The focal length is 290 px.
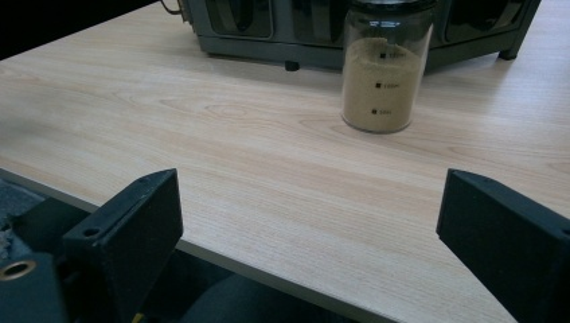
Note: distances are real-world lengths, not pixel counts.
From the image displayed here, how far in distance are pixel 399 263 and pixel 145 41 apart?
47.0cm

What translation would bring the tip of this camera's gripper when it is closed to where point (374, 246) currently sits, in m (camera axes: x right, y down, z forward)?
(0.038, 0.038, 0.038)

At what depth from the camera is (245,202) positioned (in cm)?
18.1

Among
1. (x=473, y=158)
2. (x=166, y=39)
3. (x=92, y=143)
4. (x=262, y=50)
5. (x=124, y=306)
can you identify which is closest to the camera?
(x=124, y=306)

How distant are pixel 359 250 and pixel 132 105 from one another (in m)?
0.256

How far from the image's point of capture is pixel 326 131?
0.757 ft

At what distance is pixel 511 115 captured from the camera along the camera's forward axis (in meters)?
0.227

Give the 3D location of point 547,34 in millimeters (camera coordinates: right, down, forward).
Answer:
(309, -149, 342)

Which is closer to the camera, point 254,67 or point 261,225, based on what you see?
point 261,225

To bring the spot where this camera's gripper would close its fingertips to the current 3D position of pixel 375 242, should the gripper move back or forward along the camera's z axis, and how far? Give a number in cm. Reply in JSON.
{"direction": "forward", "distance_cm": 4.0}

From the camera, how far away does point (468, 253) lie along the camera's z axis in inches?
3.30

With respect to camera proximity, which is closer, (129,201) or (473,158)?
(129,201)

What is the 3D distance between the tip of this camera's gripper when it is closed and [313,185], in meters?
0.076

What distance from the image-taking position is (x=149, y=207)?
0.248ft

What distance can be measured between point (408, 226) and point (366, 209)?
0.024m

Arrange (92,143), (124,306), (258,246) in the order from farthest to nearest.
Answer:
(92,143) → (258,246) → (124,306)

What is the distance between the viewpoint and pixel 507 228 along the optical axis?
0.070 m

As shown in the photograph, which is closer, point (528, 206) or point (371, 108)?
point (528, 206)

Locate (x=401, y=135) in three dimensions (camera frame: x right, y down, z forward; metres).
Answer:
(0.088, -0.020, 0.219)

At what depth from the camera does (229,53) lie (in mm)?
348

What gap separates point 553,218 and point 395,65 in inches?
5.79

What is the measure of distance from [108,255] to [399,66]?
0.191 m

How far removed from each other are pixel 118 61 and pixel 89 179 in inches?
9.67

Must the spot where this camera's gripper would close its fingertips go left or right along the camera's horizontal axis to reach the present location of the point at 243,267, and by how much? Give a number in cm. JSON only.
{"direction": "left", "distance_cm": 3.0}

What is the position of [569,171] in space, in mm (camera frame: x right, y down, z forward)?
(175, 6, 179)

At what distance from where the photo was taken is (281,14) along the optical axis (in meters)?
0.283

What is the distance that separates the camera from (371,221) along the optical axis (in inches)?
6.41
